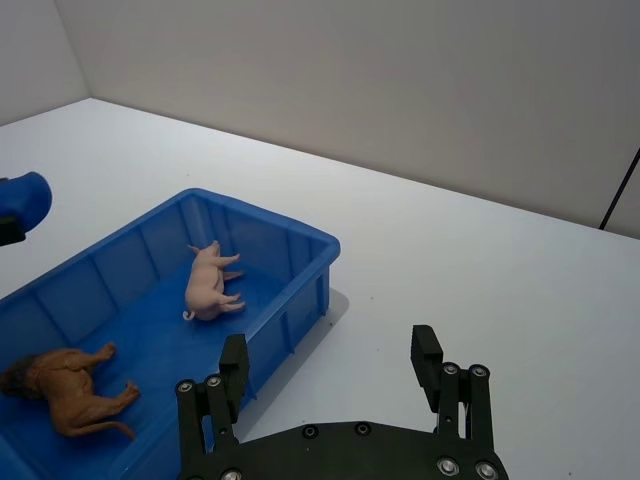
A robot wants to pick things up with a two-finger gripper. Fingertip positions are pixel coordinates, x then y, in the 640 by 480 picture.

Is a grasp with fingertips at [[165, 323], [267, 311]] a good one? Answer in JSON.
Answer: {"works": true}

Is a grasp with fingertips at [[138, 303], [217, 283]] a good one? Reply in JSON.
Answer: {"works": false, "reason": "finger_hits_object"}

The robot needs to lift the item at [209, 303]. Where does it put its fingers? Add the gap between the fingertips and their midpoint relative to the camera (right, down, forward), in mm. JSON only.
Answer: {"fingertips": [[170, 303], [249, 287]], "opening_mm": 73, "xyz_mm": [-99, 51, 365]}

